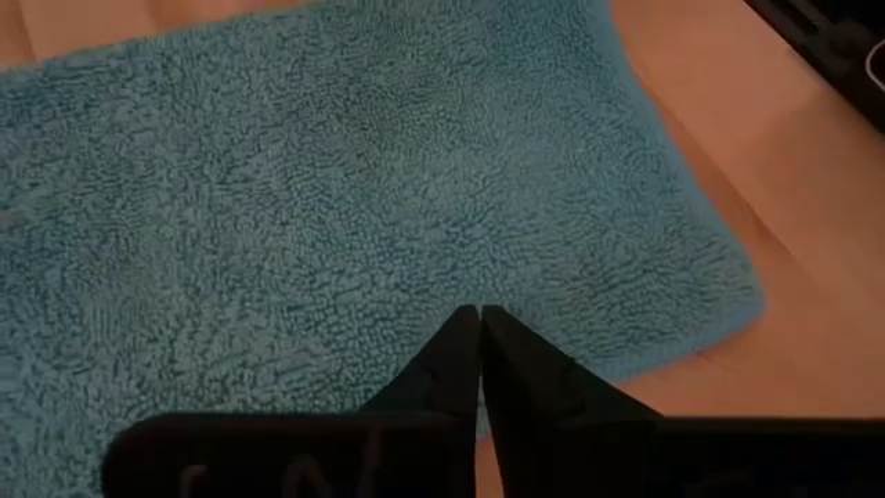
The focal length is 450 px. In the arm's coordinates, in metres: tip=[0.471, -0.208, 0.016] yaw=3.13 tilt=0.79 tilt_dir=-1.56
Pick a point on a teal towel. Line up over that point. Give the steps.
Teal towel: pixel (324, 170)
Where the gripper would land: (485, 344)
Error right in the picture: about -0.048 m
Error up in the picture: about 0.053 m
Picture right, in the arm's axes = (cos(yaw), sin(yaw)) = (cos(3.13), sin(3.13)) = (-1.000, 0.012)
Picture up, in the arm's axes = (-sin(yaw), cos(yaw)) = (-0.012, -1.000)
Move = error right * picture right + error up * picture up = -0.048 * (-1.000, 0.012) + 0.053 * (-0.012, -1.000) = (0.047, -0.054) m
Target = tip + move = (0.471, -0.208) + (0.047, -0.054) = (0.518, -0.262) m
Distance to move = sqrt(0.047^2 + (-0.054)^2) = 0.072 m
Lined up to begin with (within 0.02 m)? 0.072 >= 0.02, so no
